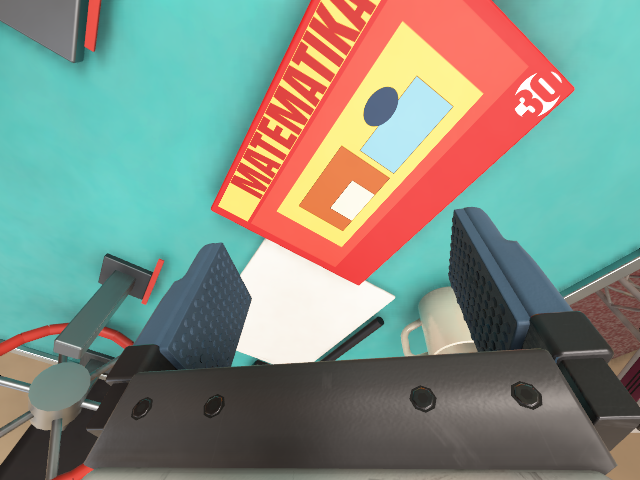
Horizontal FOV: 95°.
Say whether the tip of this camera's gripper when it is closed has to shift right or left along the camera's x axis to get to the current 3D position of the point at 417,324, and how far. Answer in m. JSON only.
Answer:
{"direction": "right", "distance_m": 0.144}

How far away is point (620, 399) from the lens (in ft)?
0.180

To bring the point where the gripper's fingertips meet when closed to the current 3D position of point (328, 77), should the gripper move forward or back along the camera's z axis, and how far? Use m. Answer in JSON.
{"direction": "forward", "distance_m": 0.120}

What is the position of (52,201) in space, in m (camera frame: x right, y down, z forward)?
(-0.350, -0.050, 0.383)

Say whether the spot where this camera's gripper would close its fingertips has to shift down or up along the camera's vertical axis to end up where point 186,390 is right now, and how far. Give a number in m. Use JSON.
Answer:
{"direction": "down", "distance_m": 0.026}

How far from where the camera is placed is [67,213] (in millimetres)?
394

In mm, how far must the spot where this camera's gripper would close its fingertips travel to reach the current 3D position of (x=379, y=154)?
192

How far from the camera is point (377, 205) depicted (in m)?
0.327

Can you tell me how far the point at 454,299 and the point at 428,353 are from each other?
0.083 m

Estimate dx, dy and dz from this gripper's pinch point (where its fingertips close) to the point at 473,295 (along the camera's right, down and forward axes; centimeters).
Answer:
(4.4, 1.0, -3.2)

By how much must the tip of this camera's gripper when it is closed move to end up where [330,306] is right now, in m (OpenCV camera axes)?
(0.009, 0.098, 0.342)

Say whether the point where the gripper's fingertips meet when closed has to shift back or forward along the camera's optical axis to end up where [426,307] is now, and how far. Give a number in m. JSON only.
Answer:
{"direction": "forward", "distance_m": 0.301}

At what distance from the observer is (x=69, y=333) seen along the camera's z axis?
1.190ft

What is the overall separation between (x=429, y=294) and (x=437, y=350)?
8.8cm

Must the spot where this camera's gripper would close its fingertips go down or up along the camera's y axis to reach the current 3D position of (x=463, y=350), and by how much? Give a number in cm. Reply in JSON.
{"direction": "down", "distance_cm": 15.5}

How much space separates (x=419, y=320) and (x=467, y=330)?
92 mm

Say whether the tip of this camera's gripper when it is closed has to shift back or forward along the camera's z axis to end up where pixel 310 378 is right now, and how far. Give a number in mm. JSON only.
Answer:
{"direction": "back", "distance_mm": 68}

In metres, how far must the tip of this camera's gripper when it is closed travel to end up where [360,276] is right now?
0.273

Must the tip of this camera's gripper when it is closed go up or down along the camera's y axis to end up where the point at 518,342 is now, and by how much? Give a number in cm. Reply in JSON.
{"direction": "down", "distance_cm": 1.7}

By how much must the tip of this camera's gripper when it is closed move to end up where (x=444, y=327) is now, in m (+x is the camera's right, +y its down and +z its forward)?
(0.157, 0.107, 0.257)
